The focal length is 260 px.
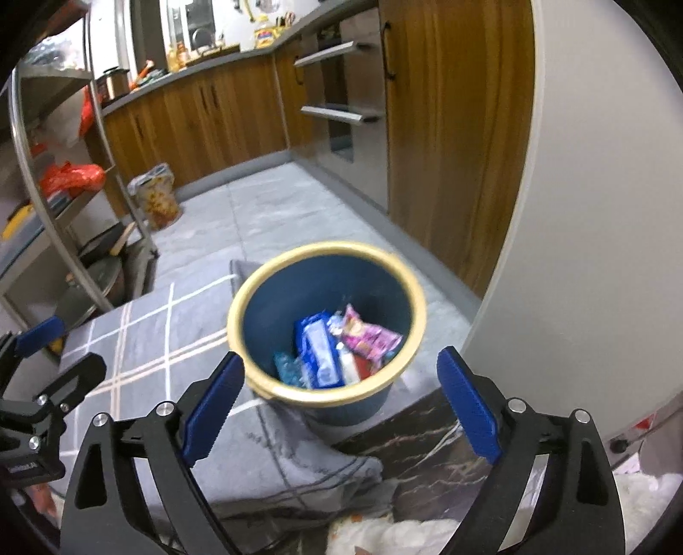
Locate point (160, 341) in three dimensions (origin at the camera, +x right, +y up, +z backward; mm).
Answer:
(-298, -98, -347)

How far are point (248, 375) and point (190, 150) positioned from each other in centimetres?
148.1

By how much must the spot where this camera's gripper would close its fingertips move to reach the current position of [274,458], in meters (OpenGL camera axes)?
(-0.073, -0.149, -0.095)

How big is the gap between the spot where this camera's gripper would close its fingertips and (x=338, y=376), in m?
0.31

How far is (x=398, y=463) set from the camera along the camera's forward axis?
38.8 centimetres

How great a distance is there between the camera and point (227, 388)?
88 millimetres

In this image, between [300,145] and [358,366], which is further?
[300,145]

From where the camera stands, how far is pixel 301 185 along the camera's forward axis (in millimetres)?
1260

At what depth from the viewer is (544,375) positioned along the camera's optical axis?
27.5 centimetres

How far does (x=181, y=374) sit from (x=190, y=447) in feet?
1.04

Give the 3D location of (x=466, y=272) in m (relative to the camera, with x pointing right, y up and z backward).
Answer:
(0.268, 0.021, -0.528)

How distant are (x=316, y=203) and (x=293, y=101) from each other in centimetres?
59.4

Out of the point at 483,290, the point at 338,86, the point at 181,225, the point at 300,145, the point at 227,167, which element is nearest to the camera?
the point at 483,290

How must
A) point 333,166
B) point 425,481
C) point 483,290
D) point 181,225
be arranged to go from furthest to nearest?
point 181,225
point 333,166
point 483,290
point 425,481

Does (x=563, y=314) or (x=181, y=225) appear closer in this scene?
(x=563, y=314)

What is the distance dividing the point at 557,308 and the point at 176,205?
1542 mm

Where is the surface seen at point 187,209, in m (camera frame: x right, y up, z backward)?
(-0.881, 0.410, -1.266)

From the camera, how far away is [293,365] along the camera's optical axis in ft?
1.42

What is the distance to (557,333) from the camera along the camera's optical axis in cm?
24.2

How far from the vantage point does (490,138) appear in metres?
0.33

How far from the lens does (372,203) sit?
0.83 meters

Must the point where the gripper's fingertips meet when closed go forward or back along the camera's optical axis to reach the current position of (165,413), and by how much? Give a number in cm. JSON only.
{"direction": "back", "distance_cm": 6.8}

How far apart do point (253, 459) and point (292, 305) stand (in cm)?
27.6

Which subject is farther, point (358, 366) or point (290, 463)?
point (358, 366)

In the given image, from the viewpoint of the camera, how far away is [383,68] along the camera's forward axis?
454 millimetres

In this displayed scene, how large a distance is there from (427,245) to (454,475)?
1.730 ft

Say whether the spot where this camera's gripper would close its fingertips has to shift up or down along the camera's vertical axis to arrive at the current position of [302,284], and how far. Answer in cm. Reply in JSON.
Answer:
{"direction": "up", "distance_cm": 3.2}
